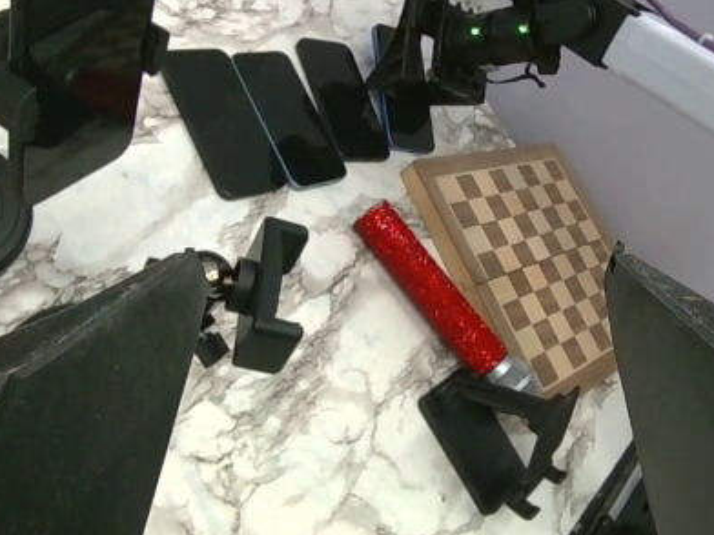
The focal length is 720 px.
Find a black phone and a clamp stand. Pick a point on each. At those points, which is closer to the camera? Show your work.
Black phone: at (332, 73), depth ≈ 75.5 cm
Clamp stand: at (461, 408), depth ≈ 63.6 cm
Depths: 63.6 < 75.5
Closer: clamp stand
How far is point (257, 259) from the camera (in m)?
0.35
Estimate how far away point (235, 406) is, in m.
0.51
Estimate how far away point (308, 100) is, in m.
0.71
